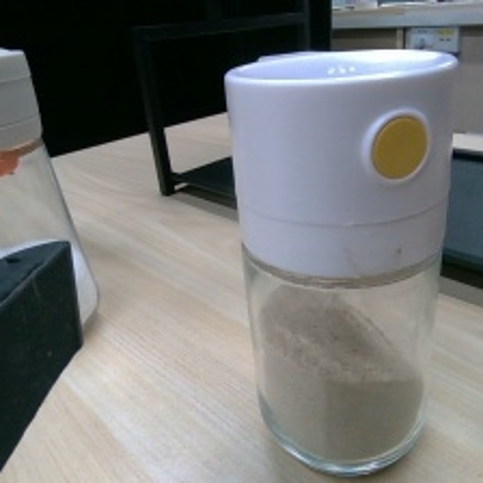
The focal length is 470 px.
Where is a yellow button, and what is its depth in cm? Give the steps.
Location: (399, 147)
Edge pixels: (398, 117), (398, 177)
Apparent size = 177 - 117 = 60 px
Physical size ~ 1.4 cm
Distance = focal length * physical size / apparent size = 470 * 1.4 / 60 = 11.0 cm
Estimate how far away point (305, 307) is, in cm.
12.8
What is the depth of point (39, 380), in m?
0.079
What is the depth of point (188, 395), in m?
0.197
